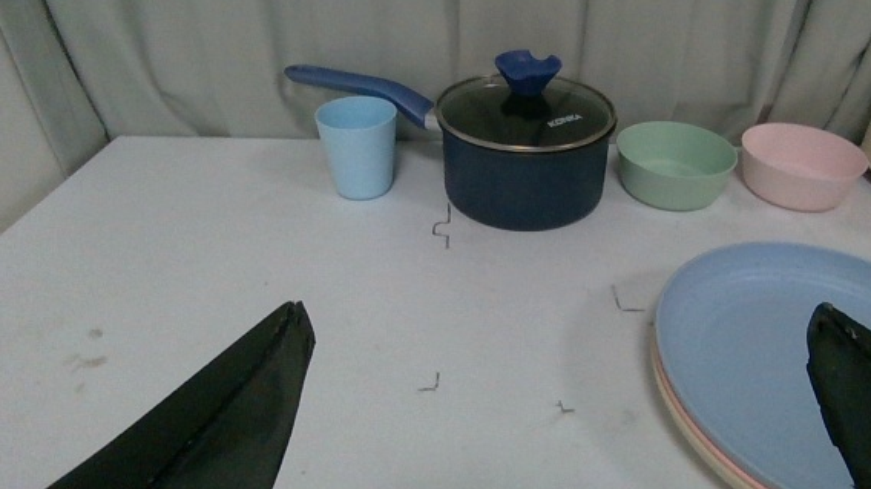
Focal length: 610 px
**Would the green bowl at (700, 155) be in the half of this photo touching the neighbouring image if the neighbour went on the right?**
yes

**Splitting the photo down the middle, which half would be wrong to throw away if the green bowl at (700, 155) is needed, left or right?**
right

